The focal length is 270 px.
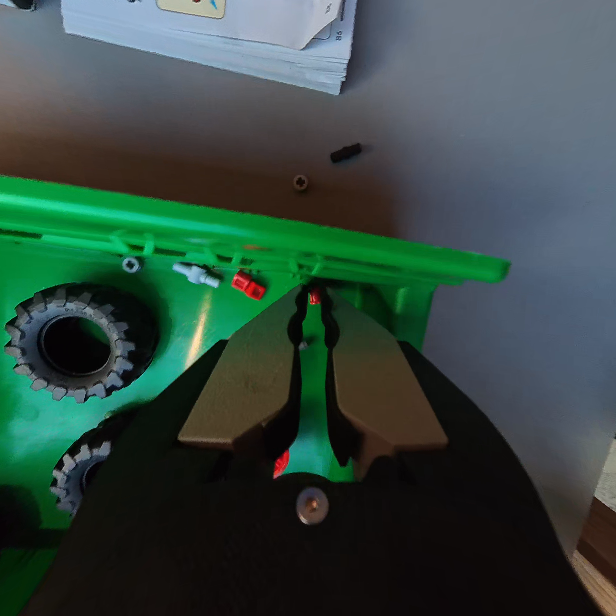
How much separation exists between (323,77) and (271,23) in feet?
0.100

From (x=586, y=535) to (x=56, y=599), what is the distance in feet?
2.839

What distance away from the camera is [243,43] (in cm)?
13.0

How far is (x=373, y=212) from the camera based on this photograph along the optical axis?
0.508 feet

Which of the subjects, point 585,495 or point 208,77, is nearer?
point 208,77

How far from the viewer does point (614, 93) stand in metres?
0.153

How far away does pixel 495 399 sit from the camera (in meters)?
0.181

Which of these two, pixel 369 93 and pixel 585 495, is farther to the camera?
pixel 585 495

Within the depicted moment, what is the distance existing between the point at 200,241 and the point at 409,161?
0.445ft

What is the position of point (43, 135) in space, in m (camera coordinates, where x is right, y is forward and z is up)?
(-0.125, 0.137, 0.082)

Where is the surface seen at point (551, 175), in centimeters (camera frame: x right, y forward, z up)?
(14.3, 15.8, 7.7)

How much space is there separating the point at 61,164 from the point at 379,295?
16.7 centimetres

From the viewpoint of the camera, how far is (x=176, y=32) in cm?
12.9

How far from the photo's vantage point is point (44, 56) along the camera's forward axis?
5.19 inches

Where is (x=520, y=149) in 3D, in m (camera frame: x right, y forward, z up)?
(0.121, 0.155, 0.090)

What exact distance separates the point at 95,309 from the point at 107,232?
0.075 meters

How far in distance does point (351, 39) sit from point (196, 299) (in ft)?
0.476

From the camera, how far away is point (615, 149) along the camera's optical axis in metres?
0.158

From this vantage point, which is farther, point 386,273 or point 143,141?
point 143,141

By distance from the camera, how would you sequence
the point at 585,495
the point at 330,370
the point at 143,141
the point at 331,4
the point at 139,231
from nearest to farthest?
the point at 139,231 < the point at 330,370 < the point at 331,4 < the point at 143,141 < the point at 585,495

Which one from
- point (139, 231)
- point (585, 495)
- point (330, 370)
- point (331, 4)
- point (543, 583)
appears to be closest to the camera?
point (543, 583)

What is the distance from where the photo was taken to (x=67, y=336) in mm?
141

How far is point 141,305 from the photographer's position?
0.143 m
